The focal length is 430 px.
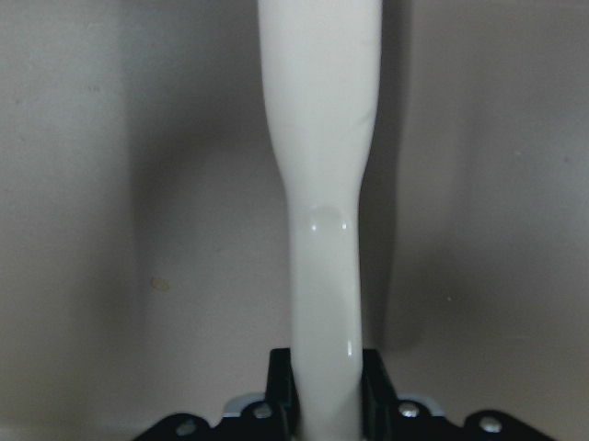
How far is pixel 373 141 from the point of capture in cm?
18.4

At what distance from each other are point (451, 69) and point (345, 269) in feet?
0.33

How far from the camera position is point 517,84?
0.590 ft

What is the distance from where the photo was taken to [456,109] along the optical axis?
0.18 metres

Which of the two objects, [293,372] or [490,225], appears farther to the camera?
[490,225]

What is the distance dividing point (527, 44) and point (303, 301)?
139 millimetres

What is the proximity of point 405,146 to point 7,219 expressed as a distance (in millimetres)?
181

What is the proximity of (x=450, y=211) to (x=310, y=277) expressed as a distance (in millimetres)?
89

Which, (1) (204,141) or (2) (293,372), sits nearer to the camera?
(2) (293,372)

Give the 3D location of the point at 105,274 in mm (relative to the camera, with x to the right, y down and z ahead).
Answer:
(-92, 25, 202)

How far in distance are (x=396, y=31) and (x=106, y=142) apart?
0.13 m

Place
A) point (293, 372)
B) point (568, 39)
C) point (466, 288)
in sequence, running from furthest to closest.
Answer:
point (466, 288) > point (568, 39) > point (293, 372)

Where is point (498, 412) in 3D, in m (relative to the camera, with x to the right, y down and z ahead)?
(0.049, 0.048, 0.106)

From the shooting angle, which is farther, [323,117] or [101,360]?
[101,360]

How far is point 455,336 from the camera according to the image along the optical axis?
210 mm

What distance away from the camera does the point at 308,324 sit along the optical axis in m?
0.14

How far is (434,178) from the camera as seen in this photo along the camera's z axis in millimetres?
191

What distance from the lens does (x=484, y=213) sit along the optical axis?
19.6cm

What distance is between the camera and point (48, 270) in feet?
0.66

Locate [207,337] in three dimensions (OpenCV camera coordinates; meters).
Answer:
(-0.046, 0.058, 0.211)

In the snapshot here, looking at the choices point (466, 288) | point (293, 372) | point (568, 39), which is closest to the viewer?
point (293, 372)

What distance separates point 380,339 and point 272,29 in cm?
14.6

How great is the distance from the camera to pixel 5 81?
0.18 m
